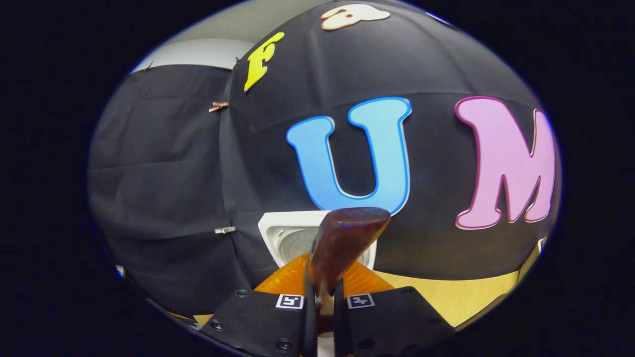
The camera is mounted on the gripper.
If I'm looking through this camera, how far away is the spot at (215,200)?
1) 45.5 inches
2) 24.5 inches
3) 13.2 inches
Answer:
2
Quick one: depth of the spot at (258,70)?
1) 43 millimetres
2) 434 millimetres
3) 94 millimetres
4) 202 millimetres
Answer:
2
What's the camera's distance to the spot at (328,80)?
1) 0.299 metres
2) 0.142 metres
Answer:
1
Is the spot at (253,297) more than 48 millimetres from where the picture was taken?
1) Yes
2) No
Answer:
1
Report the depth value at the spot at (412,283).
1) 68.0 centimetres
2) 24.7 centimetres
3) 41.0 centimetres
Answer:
3
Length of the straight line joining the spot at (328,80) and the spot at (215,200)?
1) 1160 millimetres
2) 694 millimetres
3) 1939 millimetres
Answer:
2
